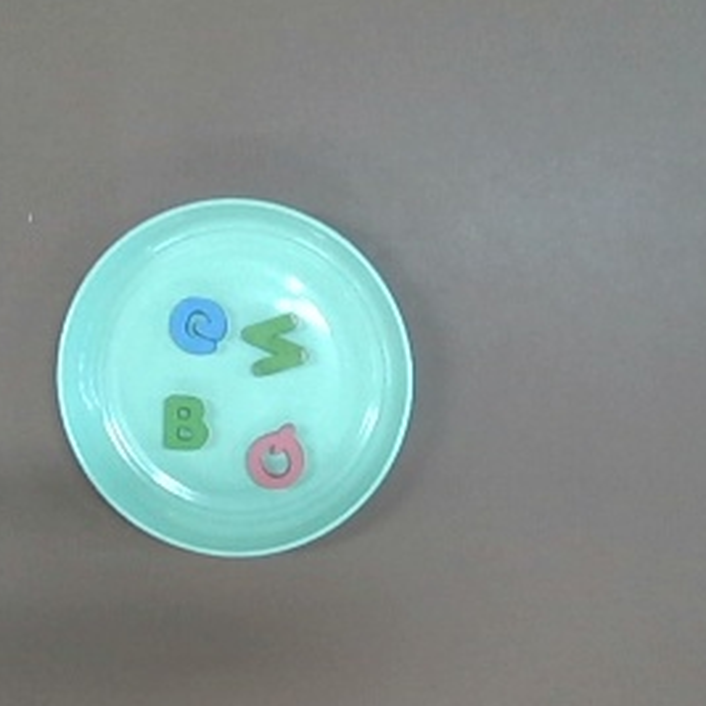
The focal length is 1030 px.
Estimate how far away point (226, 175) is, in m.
0.574
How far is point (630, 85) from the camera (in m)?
0.561
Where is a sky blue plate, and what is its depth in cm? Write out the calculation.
Pixel: (236, 368)
Edge pixels: (154, 218), (314, 537)
Size in the image = √((314 − 154)² + (537 − 218)²) = 357 px
Physical size ≈ 19.7 cm
Distance = focal length × physical size / size in the image = 1030 × 19.7 / 357 = 56.8 cm
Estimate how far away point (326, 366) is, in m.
0.585
